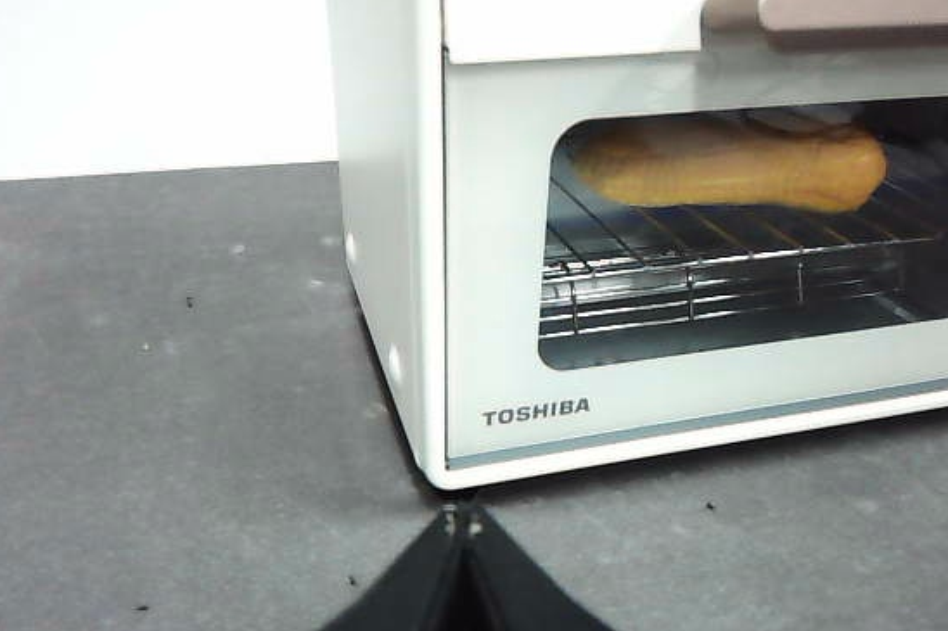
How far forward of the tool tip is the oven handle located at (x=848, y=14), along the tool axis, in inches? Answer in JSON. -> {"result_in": 5}
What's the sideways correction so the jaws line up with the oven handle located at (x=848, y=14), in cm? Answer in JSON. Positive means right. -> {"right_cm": 11}
